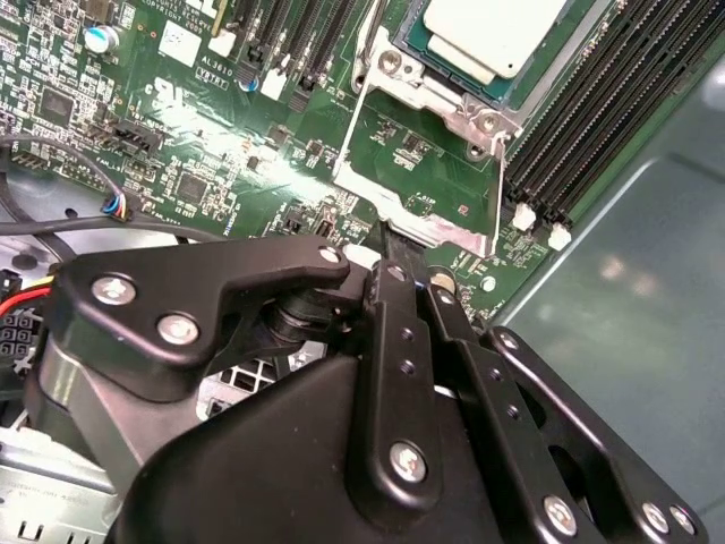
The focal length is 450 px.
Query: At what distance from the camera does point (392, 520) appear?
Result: 59 millimetres
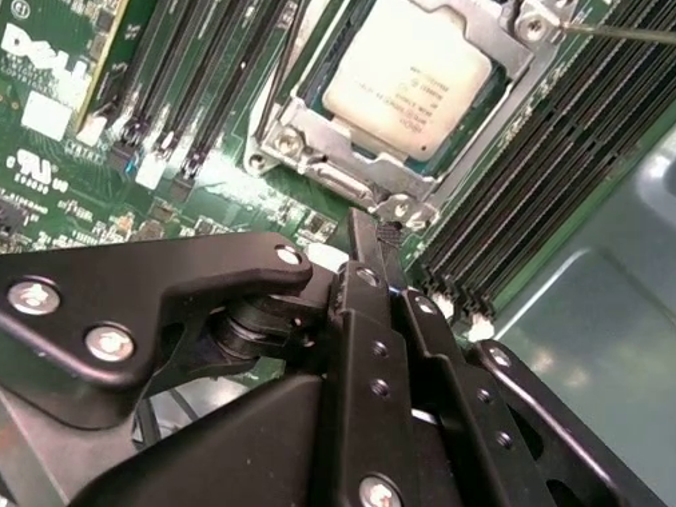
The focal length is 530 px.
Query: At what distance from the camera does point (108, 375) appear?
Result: 65 millimetres
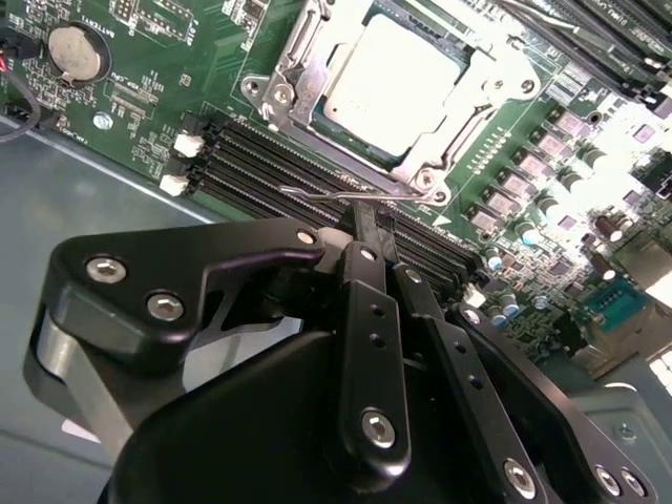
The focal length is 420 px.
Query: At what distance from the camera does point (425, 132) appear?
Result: 168 millimetres
